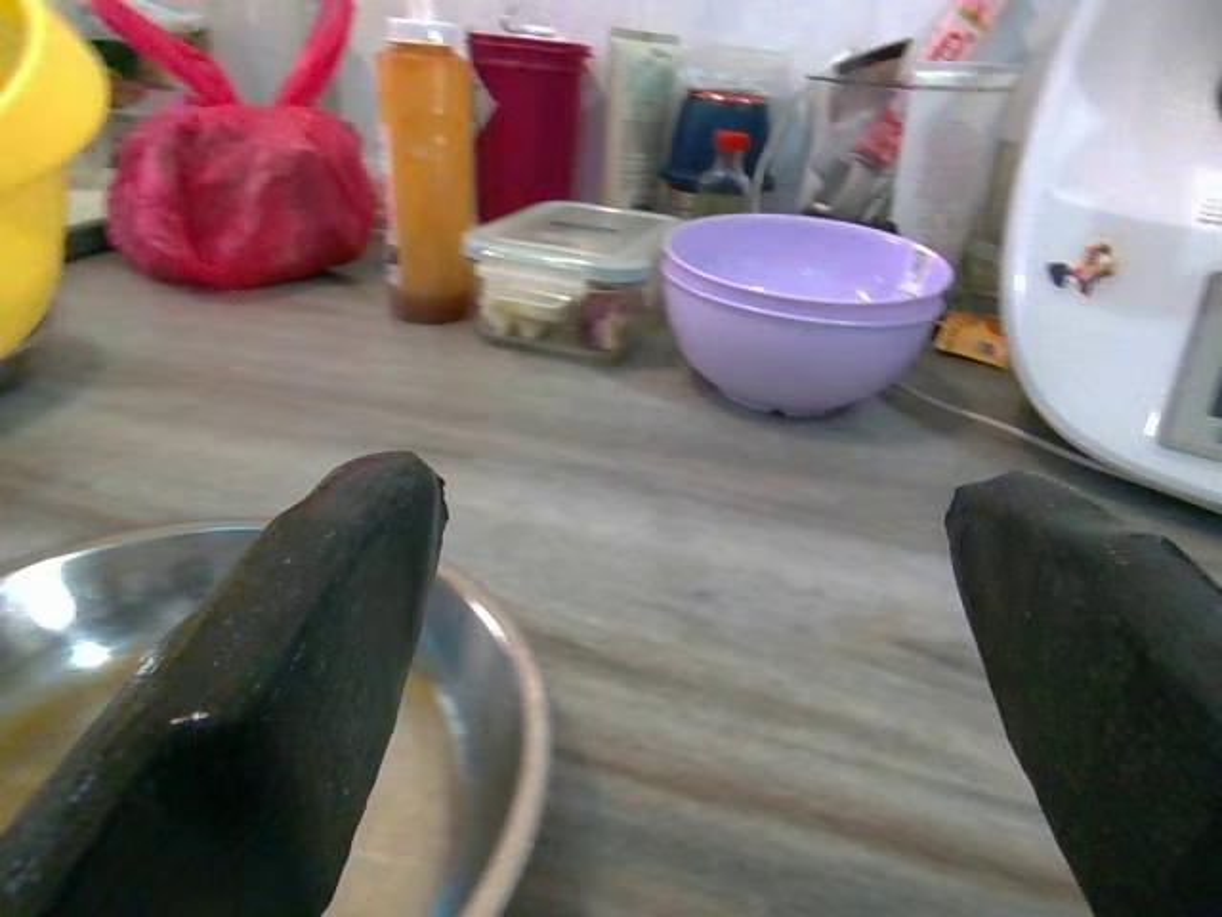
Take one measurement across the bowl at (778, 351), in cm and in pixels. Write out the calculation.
Real size ≈ 11.3 cm
Edges: (674, 331), (901, 375)
Apparent size = √((901 - 674)² + (375 - 331)²) = 231 px
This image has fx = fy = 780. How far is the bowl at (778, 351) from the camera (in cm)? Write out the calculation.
Depth = focal length × real size / apparent size = 780 × 11.3 / 231 = 38.2 cm
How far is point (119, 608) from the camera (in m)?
0.205
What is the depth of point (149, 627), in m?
0.206
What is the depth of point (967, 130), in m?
0.514
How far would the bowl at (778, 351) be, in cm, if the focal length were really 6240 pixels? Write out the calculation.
Depth = focal length × real size / apparent size = 6240 × 11.3 / 231 = 305.2 cm
